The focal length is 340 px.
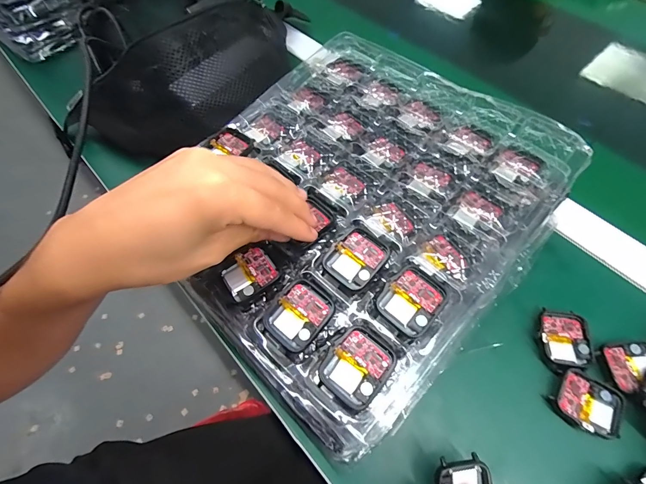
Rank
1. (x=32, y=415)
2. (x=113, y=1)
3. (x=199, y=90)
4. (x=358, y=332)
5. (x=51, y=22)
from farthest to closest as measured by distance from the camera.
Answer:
(x=32, y=415), (x=51, y=22), (x=113, y=1), (x=199, y=90), (x=358, y=332)

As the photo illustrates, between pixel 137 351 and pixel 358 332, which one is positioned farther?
pixel 137 351

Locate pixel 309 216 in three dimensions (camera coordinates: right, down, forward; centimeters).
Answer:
(-1.0, -1.8, 24.4)

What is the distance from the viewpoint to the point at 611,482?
23.7 cm

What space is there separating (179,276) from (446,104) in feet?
0.899

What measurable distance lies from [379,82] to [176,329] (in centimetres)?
93.3

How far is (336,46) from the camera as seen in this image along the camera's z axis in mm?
362

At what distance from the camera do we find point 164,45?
346 mm

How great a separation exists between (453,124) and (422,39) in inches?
35.62

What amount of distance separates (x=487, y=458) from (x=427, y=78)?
1.070ft

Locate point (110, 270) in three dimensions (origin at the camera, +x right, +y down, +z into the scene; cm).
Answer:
(-11.4, 1.5, 18.2)

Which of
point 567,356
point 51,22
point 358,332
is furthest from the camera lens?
point 51,22

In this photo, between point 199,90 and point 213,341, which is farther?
point 213,341

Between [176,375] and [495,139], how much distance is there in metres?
0.986

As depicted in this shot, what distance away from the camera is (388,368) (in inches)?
8.21

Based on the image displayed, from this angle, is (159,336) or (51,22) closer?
(51,22)

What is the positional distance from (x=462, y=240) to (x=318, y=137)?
0.153 meters

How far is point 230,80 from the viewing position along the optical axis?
37.5 cm

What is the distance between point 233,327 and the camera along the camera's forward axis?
23.8 centimetres

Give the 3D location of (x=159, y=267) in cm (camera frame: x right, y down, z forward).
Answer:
(-9.1, 1.4, 18.8)

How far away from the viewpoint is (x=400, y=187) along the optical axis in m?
0.276

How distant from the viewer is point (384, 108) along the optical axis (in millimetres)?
318

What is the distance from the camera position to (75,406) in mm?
921
